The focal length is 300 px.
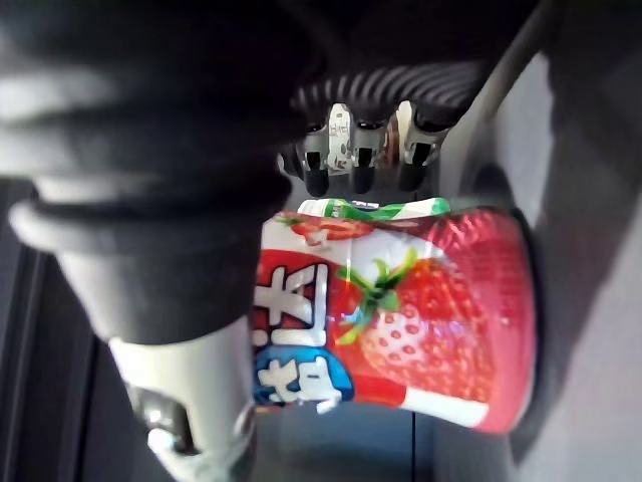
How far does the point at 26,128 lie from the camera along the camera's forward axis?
4.2cm

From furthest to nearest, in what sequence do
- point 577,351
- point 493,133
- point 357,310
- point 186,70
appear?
1. point 493,133
2. point 357,310
3. point 577,351
4. point 186,70

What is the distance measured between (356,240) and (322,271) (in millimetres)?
14

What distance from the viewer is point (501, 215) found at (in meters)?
0.086

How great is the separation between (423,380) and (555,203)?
56 mm

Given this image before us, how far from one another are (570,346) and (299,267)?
6.6 cm

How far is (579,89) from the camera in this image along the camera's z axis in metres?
0.062

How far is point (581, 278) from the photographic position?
0.200ft

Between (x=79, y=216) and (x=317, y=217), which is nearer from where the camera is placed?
(x=79, y=216)

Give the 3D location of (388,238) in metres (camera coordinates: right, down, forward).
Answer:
(0.022, -0.004, 0.090)

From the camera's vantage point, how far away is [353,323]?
0.281 feet

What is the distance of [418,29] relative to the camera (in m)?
0.063

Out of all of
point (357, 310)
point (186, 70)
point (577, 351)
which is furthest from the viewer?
point (357, 310)

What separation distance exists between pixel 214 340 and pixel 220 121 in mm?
45

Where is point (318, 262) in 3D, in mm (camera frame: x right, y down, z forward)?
(2, 3, 89)

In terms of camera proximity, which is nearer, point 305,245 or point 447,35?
point 447,35

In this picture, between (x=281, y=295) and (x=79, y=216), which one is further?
(x=281, y=295)

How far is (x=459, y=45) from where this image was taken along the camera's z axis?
0.227 feet

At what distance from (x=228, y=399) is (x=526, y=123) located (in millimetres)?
112

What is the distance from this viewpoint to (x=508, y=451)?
3.82 inches

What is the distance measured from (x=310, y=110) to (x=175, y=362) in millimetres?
80

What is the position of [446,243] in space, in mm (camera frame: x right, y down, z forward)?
(38, -3, 86)

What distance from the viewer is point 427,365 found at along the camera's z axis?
0.083 metres
